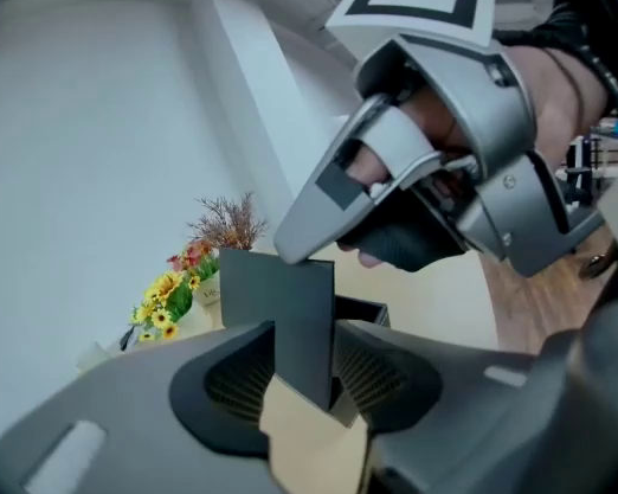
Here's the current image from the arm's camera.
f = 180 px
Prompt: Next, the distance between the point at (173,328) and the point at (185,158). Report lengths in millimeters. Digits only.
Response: 837

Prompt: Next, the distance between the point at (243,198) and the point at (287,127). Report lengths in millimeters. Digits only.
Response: 524

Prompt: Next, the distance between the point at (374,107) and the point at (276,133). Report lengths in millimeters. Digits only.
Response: 1038

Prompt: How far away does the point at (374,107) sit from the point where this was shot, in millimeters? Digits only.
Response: 74

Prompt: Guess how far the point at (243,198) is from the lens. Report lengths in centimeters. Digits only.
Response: 102

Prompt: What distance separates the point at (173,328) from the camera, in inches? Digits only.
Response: 12

